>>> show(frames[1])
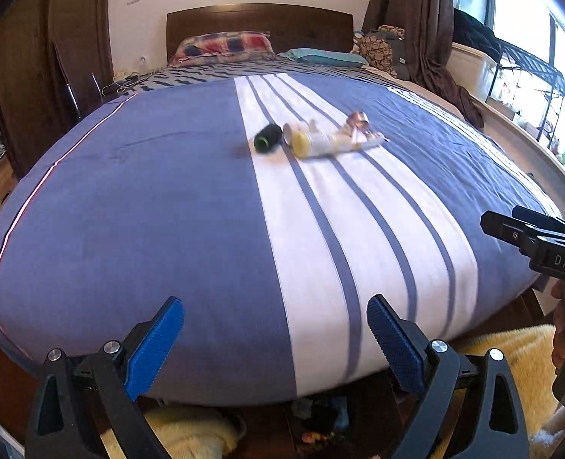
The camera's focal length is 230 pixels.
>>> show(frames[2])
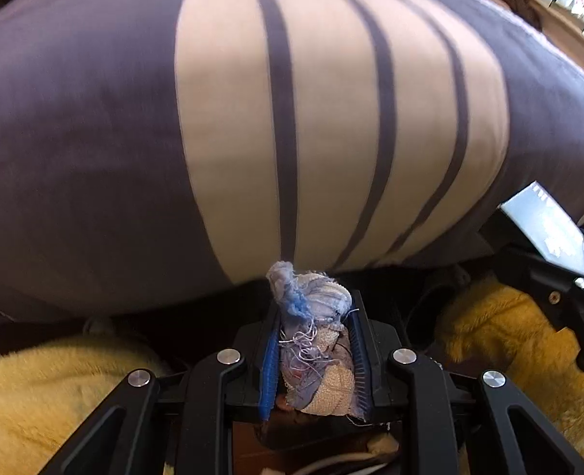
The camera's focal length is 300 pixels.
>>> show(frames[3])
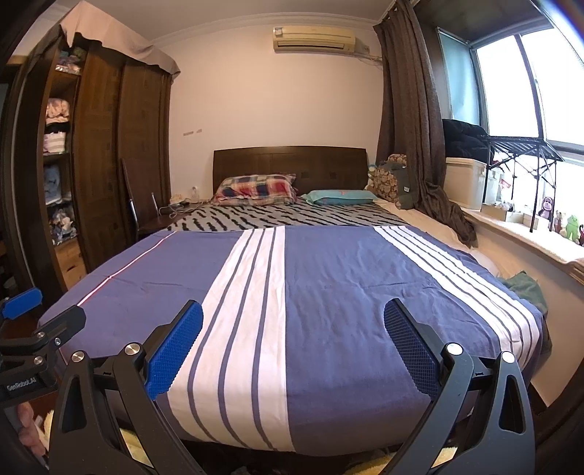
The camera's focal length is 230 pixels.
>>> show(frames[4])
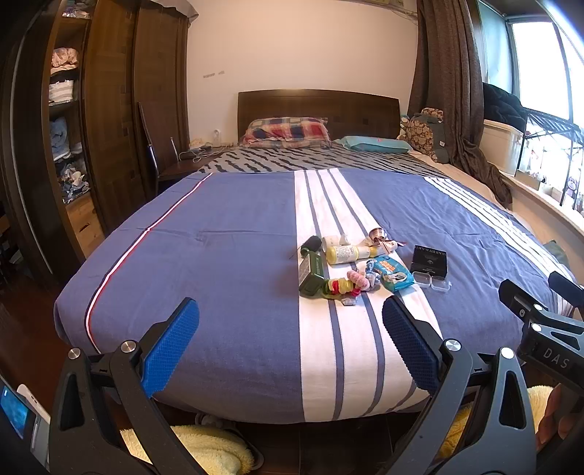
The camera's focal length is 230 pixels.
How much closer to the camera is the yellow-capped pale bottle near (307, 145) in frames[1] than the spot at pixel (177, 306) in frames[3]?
0.211 m.
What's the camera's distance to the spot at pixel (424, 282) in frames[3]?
0.558 m.
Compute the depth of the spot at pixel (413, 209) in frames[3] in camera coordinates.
1.485 m.
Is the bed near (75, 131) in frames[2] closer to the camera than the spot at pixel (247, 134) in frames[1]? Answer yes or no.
Yes.
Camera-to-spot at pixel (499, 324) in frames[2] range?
0.323 m.
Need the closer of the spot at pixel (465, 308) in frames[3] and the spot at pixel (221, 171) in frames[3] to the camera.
The spot at pixel (465, 308) in frames[3].
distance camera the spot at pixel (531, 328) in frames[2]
0.269 m.
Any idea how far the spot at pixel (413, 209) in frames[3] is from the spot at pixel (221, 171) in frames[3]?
1.701 m.
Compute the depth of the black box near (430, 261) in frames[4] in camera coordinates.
0.351 m.
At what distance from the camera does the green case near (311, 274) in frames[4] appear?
0.319 m.
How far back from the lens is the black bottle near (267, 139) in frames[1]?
0.275 m.
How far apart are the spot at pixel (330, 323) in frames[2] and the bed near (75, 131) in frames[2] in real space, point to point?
0.142 m.
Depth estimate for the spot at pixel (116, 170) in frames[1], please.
0.258 m.
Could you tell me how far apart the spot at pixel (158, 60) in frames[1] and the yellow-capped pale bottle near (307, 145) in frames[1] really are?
1.883 m.
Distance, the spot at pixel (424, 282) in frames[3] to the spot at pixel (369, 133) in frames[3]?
1.838 m.
